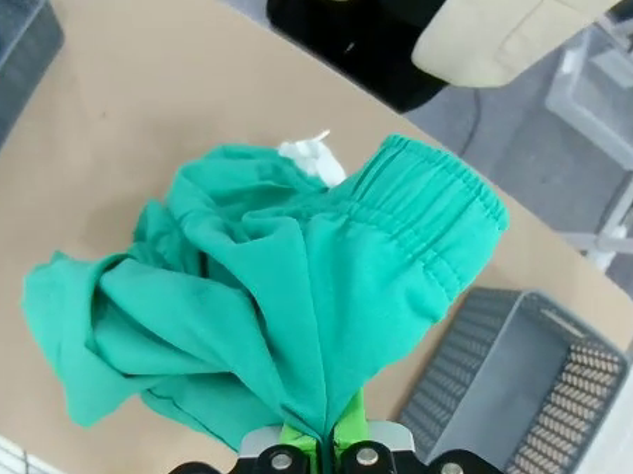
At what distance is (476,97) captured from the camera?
5.105ft

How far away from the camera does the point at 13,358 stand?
0.527 meters

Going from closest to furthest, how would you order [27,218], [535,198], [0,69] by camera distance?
1. [0,69]
2. [27,218]
3. [535,198]

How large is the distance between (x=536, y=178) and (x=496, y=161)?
169 millimetres

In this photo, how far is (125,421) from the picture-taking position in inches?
21.58

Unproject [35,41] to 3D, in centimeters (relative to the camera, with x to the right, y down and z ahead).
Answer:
(-28.8, -20.5, 44.3)

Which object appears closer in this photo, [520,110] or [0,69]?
[0,69]

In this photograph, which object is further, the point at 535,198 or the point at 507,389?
the point at 535,198

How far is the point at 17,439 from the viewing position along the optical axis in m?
0.521

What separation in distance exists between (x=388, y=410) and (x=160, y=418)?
0.918 feet

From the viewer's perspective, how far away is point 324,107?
1.980 feet

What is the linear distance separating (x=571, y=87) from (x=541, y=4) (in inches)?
51.08

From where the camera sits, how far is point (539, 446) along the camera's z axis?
62.1 centimetres

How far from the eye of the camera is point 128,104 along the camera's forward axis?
565mm

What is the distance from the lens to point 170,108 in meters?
0.573

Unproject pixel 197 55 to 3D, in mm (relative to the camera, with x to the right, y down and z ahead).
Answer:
(-145, -221, 581)

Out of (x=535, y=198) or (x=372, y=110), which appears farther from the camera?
(x=535, y=198)

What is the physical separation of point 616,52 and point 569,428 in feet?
4.773

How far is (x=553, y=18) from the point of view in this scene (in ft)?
1.583

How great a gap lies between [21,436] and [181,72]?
1.591 feet

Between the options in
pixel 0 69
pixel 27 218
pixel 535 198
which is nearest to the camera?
pixel 0 69

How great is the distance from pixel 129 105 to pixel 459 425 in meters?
0.581

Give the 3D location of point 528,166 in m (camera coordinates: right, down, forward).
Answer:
(0.699, -0.247, 1.587)
